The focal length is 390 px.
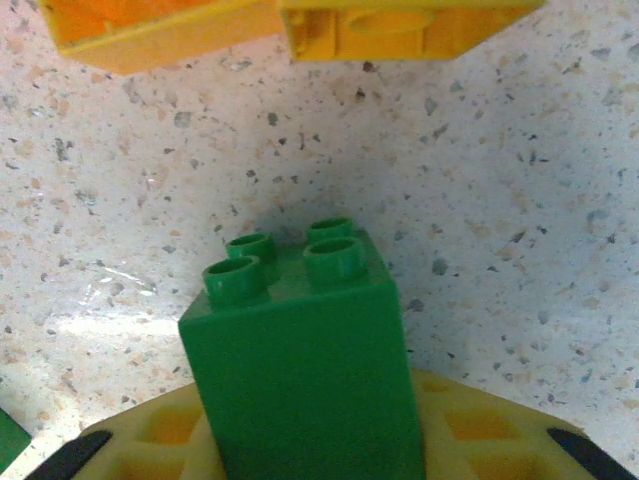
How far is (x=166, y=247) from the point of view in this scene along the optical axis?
0.084 m

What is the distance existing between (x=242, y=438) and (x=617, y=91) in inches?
3.74

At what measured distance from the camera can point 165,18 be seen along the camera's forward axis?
52mm

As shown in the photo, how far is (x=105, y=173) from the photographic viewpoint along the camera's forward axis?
0.261ft

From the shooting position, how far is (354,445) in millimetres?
63

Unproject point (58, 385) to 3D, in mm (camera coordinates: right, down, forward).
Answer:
(-63, 34, 92)

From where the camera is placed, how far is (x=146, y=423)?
66 mm

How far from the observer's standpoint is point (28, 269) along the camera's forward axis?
0.085 meters

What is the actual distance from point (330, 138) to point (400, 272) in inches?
1.28

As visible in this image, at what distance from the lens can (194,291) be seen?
87 mm

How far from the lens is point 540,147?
7.9cm

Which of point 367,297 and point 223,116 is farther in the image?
point 223,116

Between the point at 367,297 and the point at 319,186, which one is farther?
the point at 319,186

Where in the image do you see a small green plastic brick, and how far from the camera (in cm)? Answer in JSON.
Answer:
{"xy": [301, 371], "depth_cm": 5.9}

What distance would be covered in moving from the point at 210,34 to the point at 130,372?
0.075 meters

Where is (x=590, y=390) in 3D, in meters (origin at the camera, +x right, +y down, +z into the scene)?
(0.066, 0.036, 0.094)

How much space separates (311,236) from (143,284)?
0.134ft
